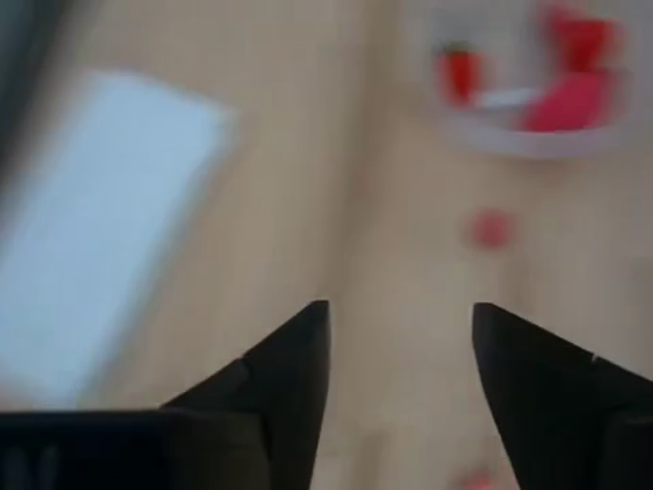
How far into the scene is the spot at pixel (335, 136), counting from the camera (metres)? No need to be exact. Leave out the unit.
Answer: 0.35
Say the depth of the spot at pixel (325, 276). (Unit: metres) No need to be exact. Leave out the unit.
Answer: 0.32
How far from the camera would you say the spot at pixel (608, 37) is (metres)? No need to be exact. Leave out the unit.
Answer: 0.35
